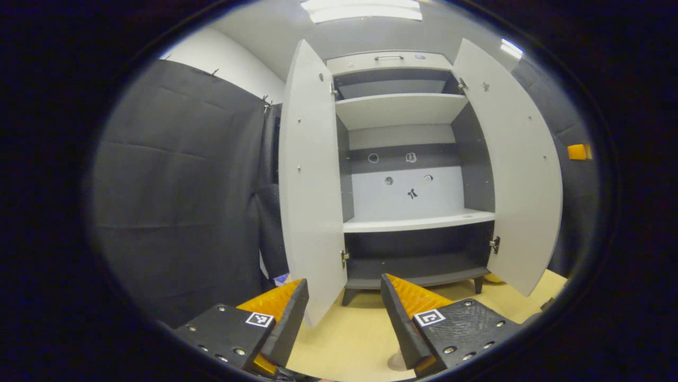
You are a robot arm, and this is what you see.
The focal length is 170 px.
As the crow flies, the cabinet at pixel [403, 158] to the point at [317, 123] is 48.8 cm.
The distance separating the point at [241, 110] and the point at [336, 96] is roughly 90.5 cm.
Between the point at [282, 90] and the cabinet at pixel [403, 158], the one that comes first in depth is the cabinet at pixel [403, 158].
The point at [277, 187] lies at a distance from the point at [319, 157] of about 78.6 cm.
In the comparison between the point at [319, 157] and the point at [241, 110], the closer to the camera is the point at [319, 157].
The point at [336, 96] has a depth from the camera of 53.3 cm.
